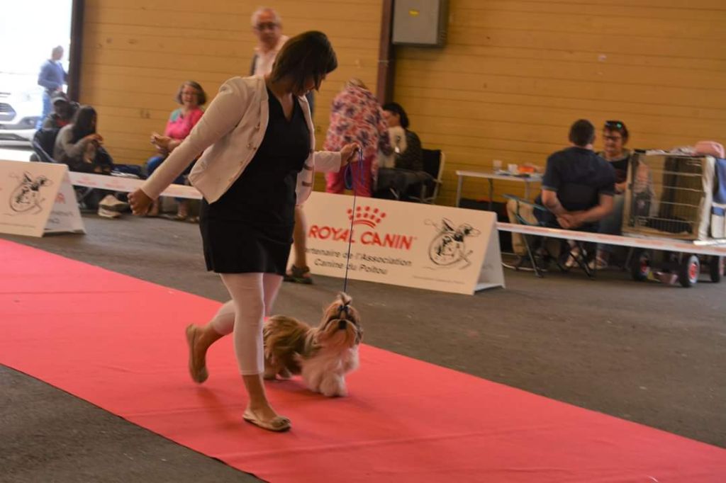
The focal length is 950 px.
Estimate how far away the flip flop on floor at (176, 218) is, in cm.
1057.8
